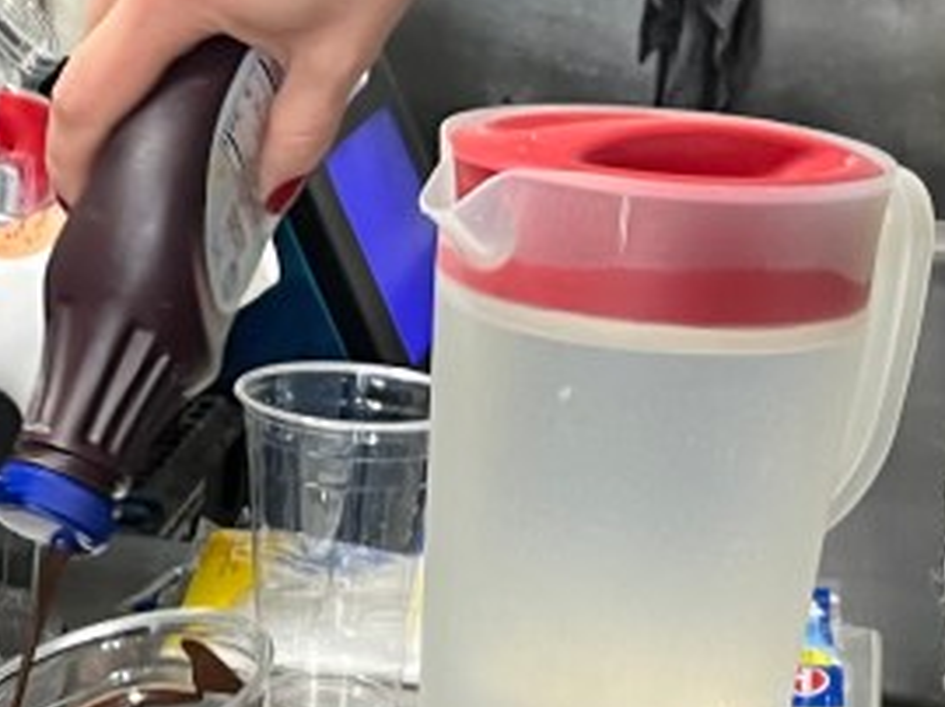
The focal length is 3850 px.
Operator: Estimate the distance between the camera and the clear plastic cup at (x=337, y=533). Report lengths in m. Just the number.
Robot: 1.59
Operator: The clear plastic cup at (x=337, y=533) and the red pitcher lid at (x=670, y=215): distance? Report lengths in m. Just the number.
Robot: 0.31
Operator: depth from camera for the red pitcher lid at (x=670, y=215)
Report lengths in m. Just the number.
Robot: 1.32
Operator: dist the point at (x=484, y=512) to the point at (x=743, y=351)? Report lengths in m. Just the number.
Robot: 0.12
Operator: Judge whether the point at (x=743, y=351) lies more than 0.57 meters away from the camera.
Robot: Yes.
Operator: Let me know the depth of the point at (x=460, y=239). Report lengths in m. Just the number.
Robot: 1.37
